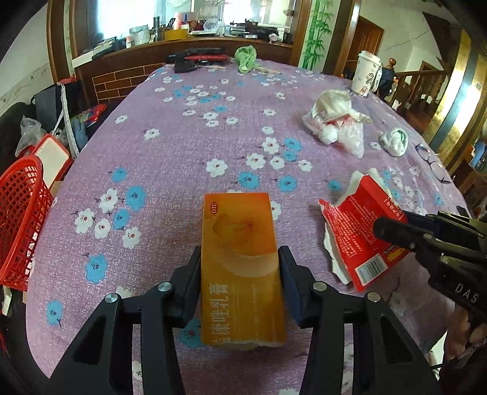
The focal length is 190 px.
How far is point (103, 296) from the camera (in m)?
0.102
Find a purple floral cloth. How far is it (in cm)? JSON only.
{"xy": [182, 146], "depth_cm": 21.0}
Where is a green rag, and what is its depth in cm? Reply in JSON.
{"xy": [246, 58], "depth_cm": 44.7}
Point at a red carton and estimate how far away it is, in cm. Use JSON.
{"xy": [359, 231], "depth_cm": 14.0}
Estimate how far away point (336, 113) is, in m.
0.203
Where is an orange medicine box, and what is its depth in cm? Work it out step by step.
Position in the image: (240, 231)
Endpoints: (200, 271), (278, 270)
Span in pixels = sqrt((278 - 200)^2 + (271 - 270)^2) = 78 px
Physical span ≈ 4.3 cm
Distance from the camera = focal length * physical span / span in pixels = 190 * 4.3 / 78 = 10.5 cm
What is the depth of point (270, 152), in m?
0.218
